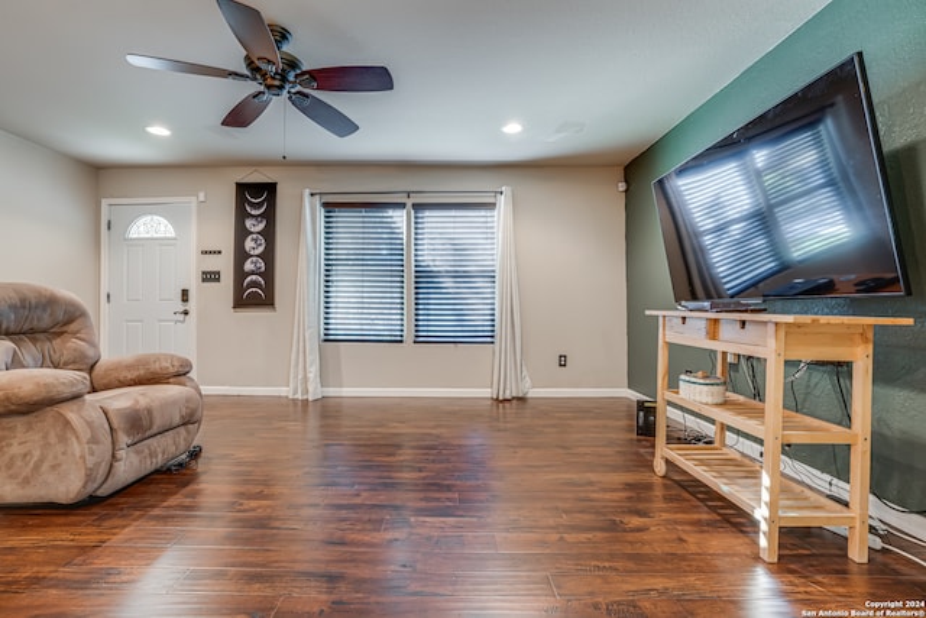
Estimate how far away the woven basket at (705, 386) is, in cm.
199.9
